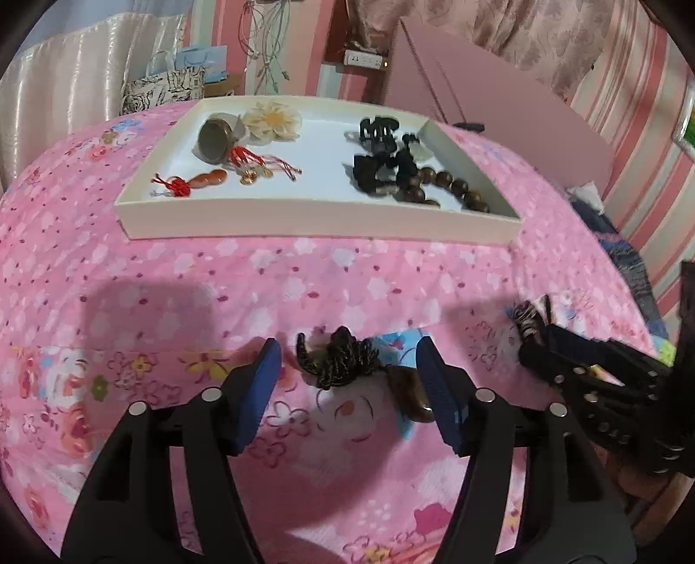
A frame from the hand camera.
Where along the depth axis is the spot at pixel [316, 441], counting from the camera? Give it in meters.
0.102m

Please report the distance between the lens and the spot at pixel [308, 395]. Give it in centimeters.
11.6cm

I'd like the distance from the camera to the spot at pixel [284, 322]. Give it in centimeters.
13.7cm

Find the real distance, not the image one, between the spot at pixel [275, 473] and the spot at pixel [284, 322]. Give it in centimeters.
7.7cm

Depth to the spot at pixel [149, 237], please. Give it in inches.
5.9in

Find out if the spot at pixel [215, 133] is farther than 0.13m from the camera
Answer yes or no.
yes

